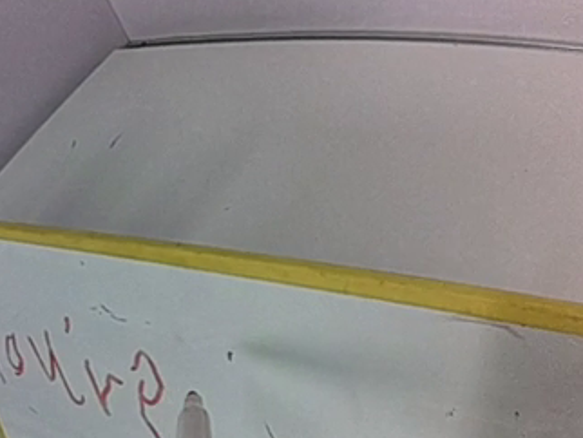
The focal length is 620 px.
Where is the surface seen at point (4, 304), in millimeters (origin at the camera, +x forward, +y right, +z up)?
(238, -119, -34)

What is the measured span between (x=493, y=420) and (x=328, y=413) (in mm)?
49

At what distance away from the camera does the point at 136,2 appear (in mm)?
813

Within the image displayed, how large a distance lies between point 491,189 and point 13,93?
1.873ft

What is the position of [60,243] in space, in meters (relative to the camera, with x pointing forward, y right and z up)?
(0.206, -0.080, -0.007)

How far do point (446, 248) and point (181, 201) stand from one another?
0.778 feet

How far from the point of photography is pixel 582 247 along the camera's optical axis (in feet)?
1.296

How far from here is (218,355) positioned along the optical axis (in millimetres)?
188

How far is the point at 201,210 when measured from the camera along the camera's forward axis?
20.80 inches

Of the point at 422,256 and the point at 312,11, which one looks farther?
the point at 312,11

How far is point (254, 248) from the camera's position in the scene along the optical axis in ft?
1.565

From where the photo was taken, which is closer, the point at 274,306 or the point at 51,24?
the point at 274,306

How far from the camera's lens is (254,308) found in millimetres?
174

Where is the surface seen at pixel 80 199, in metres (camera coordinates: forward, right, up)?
(0.594, -0.207, 0.022)

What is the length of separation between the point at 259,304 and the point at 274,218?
323mm

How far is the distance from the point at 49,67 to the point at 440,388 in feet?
2.427

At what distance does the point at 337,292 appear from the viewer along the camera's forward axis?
15.8cm

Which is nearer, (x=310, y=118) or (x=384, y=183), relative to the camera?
(x=384, y=183)

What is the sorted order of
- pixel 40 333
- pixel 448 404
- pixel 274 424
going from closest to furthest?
pixel 448 404
pixel 274 424
pixel 40 333

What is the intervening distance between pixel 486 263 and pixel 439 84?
0.709 ft

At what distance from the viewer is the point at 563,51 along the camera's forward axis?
1.813 feet

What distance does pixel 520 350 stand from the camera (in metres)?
0.138

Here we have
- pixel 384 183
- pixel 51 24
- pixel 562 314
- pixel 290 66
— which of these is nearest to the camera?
pixel 562 314
